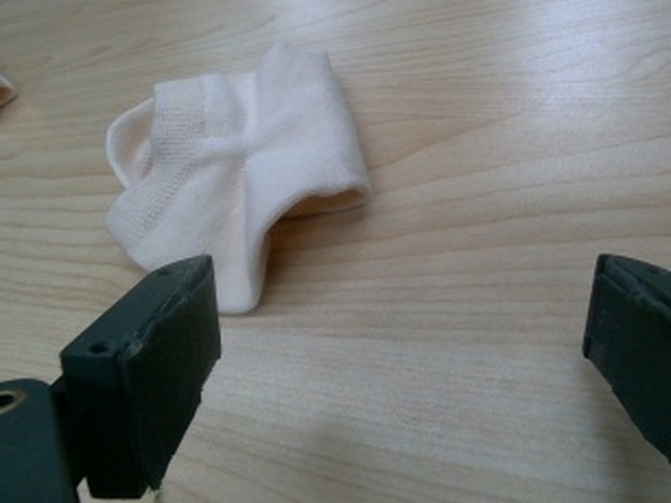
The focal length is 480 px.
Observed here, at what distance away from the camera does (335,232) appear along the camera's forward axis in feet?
0.496

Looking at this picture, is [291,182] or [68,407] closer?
[68,407]

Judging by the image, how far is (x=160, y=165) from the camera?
0.171 m

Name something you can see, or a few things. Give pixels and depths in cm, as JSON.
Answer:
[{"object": "sock", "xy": [230, 167], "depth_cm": 16.4}]

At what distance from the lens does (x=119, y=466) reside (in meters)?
0.067

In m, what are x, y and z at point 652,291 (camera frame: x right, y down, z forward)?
(0.051, 0.006, 0.073)

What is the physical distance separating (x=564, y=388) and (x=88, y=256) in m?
0.167

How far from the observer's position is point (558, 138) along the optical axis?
145 mm

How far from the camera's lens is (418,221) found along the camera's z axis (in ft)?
0.469

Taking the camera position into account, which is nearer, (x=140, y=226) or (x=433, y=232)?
(x=433, y=232)

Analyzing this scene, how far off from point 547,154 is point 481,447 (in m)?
0.090

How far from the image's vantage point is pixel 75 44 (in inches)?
12.84

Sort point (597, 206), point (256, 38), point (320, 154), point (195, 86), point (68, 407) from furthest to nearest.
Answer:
1. point (256, 38)
2. point (195, 86)
3. point (320, 154)
4. point (597, 206)
5. point (68, 407)

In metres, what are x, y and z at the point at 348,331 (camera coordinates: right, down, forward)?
(0.004, 0.022, 0.128)

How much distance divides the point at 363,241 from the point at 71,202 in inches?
5.49

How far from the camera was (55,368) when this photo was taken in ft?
0.494

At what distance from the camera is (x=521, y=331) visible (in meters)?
0.113
